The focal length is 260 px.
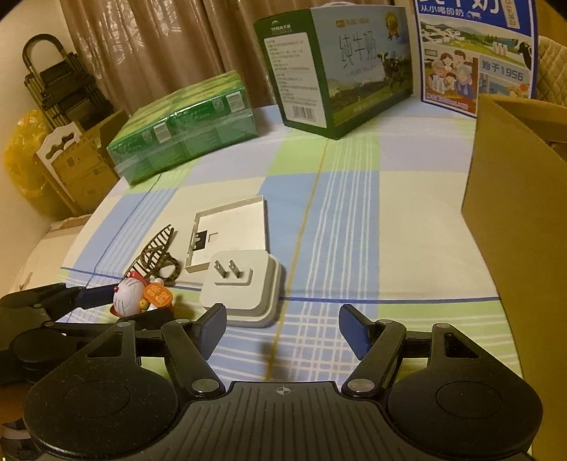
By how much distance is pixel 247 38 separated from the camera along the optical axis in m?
1.003

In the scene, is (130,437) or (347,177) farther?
(347,177)

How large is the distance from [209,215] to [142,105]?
62.66 inches

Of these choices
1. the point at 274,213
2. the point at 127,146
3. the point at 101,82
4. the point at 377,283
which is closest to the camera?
the point at 377,283

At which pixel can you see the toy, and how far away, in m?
(140, 298), 0.211 m

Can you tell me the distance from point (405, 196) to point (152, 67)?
63.24 inches

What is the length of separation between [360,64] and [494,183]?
0.284 meters

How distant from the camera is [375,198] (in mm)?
271

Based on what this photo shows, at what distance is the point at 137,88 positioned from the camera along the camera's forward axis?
1.272m

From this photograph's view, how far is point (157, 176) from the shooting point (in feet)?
1.439

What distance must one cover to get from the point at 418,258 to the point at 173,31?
1.570 metres

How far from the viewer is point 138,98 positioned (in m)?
1.329

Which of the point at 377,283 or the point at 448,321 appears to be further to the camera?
the point at 377,283

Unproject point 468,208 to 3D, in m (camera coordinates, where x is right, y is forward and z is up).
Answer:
(0.178, 0.208, 0.035)

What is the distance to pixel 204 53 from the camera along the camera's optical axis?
1.118m

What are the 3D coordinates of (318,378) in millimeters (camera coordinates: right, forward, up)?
(25, 169, -93)

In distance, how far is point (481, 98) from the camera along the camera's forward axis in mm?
136

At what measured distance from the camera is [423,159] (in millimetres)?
298

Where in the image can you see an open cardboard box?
(514, 220)
